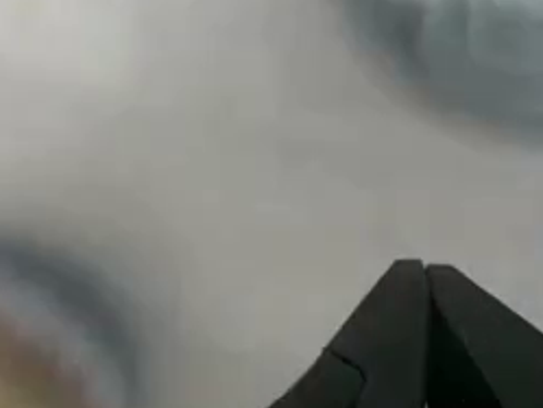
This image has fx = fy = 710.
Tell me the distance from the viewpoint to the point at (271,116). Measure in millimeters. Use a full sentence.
In camera coordinates, the point at (271,116) has a depth of 164 millimeters.

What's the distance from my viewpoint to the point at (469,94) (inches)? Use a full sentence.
The point at (469,94) appears at a camera distance of 6 inches.

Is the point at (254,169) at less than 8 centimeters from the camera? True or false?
False

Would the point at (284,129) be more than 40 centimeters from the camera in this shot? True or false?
False

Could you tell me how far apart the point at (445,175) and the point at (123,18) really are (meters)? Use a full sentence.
Taking depth into account, the point at (445,175) and the point at (123,18) are 0.08 meters apart.

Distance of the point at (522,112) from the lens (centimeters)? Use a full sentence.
The point at (522,112) is at a depth of 16 centimeters.

